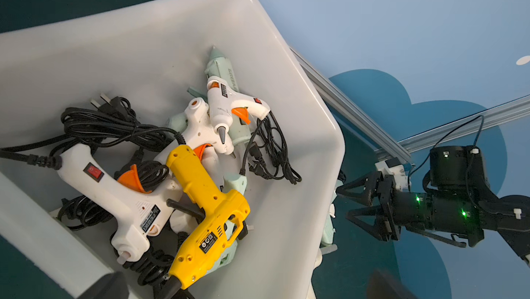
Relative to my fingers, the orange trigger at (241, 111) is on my left.
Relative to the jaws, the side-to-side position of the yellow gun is 0.028 meters left.
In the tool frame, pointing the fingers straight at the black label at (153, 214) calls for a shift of 0.095 meters left and 0.086 meters down.
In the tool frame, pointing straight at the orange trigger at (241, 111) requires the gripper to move down.
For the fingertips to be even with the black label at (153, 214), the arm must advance 0.120 meters.
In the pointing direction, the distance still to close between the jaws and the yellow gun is 0.139 meters.
